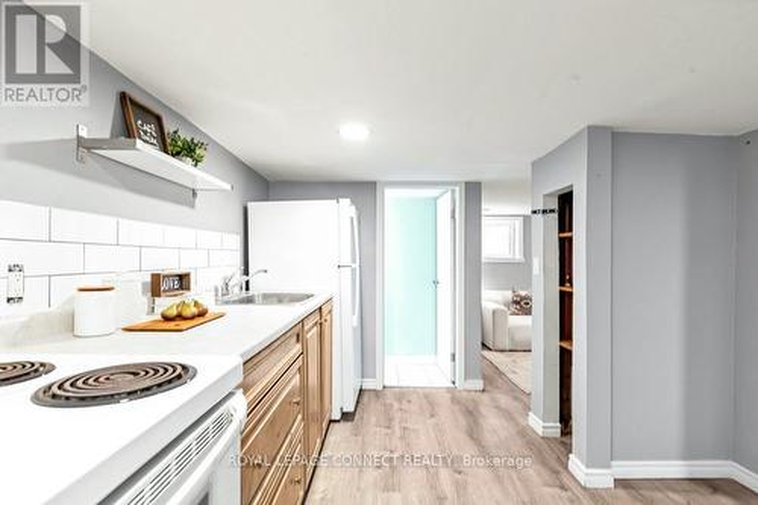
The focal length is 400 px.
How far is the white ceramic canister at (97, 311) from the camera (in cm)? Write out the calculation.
Endpoints: (95, 285), (95, 336)
Real size ≈ 17.6 cm
Size in pixels = 336 - 285 = 51 px
Distance from the camera = focal length * real size / size in pixels = 400 * 17.6 / 51 = 138.0 cm
